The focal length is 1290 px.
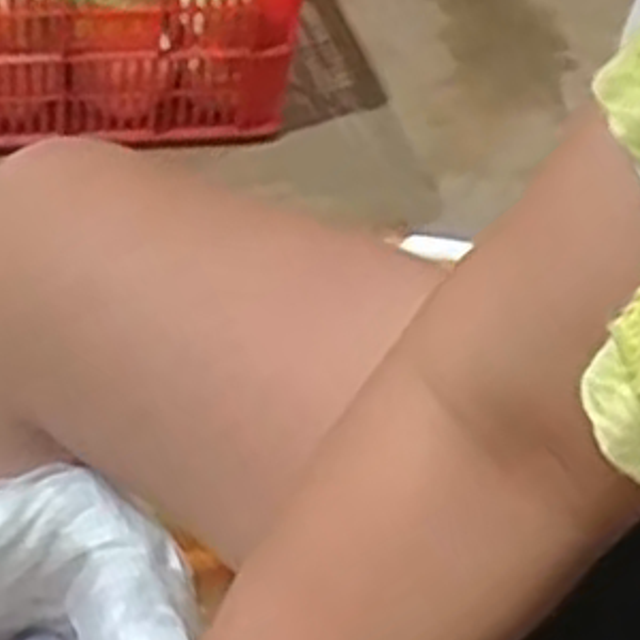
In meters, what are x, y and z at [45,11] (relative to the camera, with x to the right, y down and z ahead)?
(-0.259, -0.291, 1.205)

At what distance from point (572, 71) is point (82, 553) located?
3.854 feet

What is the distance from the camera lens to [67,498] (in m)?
0.58

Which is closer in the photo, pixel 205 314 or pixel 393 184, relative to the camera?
pixel 205 314

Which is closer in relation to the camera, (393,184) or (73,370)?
(73,370)

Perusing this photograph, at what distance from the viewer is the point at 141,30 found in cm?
125.7

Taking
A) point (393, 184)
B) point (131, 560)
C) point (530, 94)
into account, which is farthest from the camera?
point (530, 94)

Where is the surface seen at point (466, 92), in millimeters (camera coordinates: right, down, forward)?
(171, -268, 1542)

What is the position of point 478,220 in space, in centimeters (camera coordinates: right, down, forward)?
(17.1, -10.7, 141.6)

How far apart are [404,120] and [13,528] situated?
3.213 ft

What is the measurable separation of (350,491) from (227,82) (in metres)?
0.98

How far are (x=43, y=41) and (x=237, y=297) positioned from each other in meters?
0.81

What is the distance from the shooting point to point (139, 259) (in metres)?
0.50

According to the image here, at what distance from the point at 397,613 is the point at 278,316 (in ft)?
0.50

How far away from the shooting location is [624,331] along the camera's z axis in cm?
21.5

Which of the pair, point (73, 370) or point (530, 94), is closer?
point (73, 370)

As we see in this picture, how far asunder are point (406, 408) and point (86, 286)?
0.623 ft

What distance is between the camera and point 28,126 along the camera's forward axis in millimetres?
1317

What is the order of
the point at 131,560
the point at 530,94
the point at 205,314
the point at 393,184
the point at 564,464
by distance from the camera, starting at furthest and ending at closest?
the point at 530,94 → the point at 393,184 → the point at 131,560 → the point at 205,314 → the point at 564,464

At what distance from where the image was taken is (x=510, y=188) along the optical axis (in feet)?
4.73

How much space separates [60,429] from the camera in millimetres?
566

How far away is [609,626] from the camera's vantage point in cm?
45.8

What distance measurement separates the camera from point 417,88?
60.59 inches
